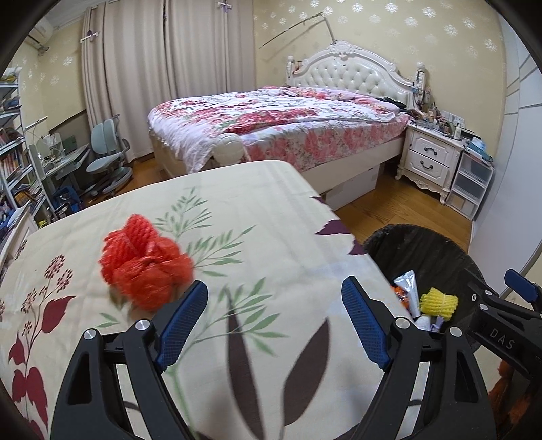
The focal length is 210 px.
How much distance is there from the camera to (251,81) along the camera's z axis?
2.635 metres

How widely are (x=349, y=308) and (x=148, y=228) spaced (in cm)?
19.3

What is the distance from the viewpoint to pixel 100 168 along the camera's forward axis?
1495 millimetres

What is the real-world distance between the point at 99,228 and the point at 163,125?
1.033 meters

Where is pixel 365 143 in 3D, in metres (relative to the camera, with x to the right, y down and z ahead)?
(0.534, -0.484, 1.040)

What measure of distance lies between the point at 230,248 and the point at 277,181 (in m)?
0.157

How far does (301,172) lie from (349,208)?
2.060 ft

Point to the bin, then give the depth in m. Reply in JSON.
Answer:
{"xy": [423, 244], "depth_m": 0.326}

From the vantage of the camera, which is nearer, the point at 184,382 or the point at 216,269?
the point at 184,382

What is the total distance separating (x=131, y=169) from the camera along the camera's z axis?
1901 millimetres

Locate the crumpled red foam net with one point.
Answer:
(144,262)

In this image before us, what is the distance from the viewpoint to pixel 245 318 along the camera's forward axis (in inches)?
6.13

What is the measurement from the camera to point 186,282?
177 millimetres

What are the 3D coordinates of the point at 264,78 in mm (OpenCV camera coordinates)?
(-128, -2399, 2696)

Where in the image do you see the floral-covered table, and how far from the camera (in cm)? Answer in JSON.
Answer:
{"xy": [237, 203], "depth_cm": 28.0}

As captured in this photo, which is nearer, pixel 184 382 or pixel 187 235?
pixel 184 382

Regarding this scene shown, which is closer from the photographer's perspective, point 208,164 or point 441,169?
point 208,164

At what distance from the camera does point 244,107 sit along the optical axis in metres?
0.963

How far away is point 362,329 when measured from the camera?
0.275ft

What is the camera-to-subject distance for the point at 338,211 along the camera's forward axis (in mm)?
1294
